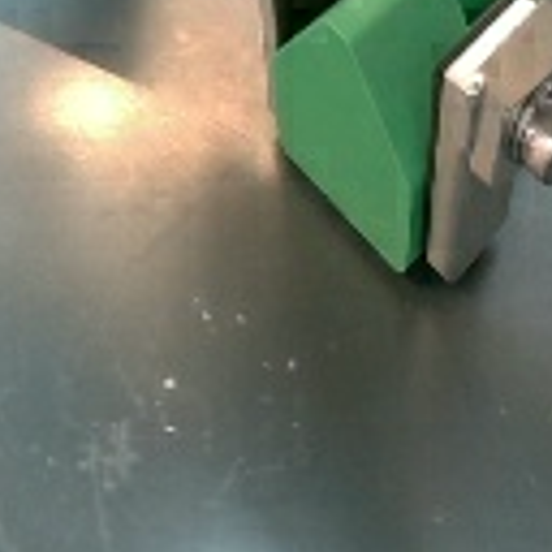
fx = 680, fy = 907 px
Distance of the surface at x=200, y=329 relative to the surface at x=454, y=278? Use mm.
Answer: 53 millimeters
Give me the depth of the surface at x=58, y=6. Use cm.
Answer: 19 centimeters
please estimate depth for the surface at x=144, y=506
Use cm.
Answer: 13 centimeters
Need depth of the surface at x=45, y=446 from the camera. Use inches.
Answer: 5 inches
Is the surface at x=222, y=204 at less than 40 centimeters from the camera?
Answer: yes
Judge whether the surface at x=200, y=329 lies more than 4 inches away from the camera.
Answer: yes
